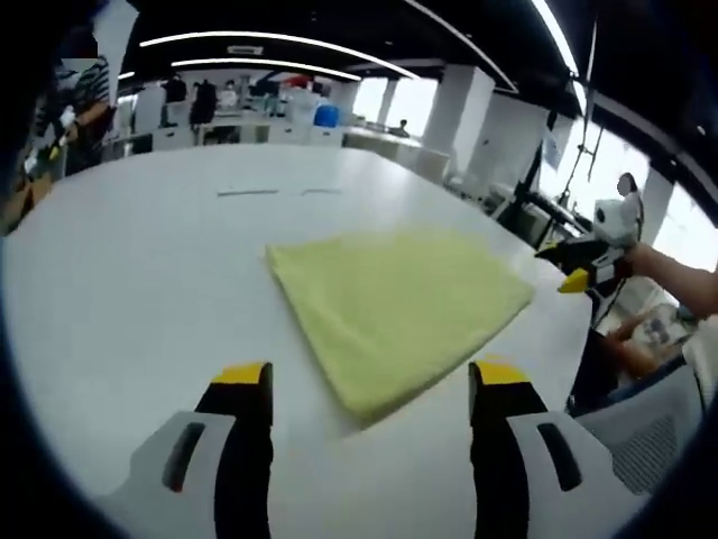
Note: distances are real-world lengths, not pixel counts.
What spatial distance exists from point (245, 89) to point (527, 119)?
6.082 m

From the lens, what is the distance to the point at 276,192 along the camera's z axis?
43.7 centimetres

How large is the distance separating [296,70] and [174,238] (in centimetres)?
649.6

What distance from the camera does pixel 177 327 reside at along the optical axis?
0.529ft

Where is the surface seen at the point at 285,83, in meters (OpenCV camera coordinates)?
(-2.078, -4.497, 4.370)

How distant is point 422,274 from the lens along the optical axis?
320 millimetres

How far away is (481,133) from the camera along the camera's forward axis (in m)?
3.817

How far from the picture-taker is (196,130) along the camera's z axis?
1.433 m

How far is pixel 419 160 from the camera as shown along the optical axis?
3.032 meters

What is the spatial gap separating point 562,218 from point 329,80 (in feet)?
22.236

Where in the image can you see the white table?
(136, 281)

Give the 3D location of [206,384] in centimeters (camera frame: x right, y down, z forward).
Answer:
(-12.3, 9.0, 13.2)

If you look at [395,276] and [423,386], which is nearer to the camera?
[423,386]

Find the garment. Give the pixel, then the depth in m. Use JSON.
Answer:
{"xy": [398, 298], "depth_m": 0.269}

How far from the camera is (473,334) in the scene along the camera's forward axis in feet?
0.809

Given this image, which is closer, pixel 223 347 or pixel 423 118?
pixel 223 347

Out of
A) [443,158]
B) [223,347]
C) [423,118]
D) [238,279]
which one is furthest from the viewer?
[423,118]

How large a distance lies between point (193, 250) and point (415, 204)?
1.584ft

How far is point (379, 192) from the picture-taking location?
571 millimetres
